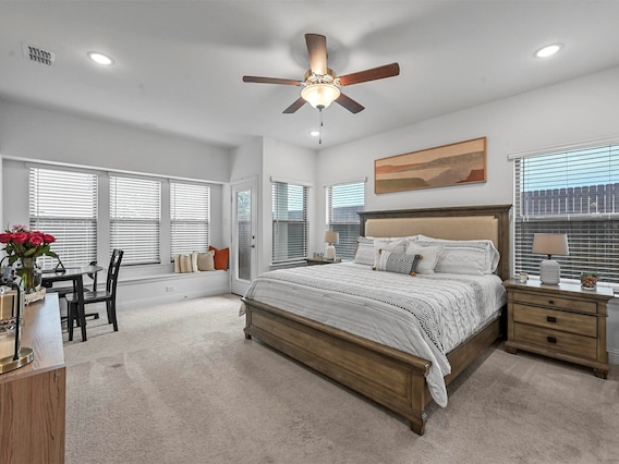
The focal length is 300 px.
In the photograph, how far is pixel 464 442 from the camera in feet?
5.93

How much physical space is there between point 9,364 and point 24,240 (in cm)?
144

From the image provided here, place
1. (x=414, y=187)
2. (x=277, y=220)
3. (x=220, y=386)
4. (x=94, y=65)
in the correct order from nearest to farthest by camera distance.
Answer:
(x=220, y=386) < (x=94, y=65) < (x=414, y=187) < (x=277, y=220)

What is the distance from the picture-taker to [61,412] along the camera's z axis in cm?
105

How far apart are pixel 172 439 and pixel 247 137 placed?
436cm

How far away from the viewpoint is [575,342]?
8.78 feet

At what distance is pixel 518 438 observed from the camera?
1.84m

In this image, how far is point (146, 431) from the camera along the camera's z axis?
6.28 ft

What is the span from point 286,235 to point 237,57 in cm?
324

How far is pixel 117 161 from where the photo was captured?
4602mm

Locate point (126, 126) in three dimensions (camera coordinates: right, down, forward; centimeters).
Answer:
(-280, -162, 464)

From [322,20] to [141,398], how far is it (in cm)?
315

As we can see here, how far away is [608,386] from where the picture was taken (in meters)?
2.44

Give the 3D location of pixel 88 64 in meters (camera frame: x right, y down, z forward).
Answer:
(-2.11, -1.60, 2.88)

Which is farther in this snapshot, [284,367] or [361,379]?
[284,367]

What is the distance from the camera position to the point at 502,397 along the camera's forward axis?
7.50ft

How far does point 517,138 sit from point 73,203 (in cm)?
606

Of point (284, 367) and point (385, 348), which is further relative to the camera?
point (284, 367)

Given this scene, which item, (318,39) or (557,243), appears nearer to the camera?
(318,39)

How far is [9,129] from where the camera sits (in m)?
3.76

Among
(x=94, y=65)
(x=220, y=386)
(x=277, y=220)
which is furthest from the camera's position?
(x=277, y=220)

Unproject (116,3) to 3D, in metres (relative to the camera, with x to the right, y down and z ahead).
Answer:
(-1.35, -1.60, 2.11)

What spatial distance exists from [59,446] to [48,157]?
4.35 metres
